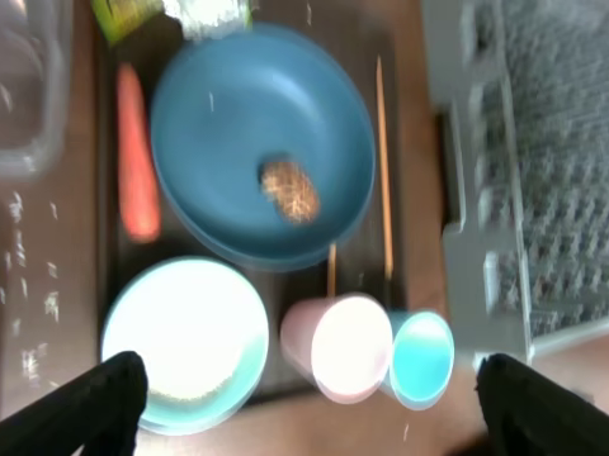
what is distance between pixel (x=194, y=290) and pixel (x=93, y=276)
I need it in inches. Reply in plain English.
The direct distance between pixel (x=194, y=290) and pixel (x=93, y=276) works out to 3 inches.

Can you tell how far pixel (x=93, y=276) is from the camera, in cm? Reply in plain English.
In camera coordinates, pixel (x=93, y=276) has a depth of 32 centimetres.

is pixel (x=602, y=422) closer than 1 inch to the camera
No

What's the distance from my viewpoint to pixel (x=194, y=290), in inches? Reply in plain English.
The z-distance from the camera to pixel (x=194, y=290) is 13 inches.

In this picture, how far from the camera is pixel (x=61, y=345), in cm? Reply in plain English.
Pixel (x=61, y=345) sits 31 centimetres from the camera.

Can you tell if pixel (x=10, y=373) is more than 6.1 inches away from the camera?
Yes

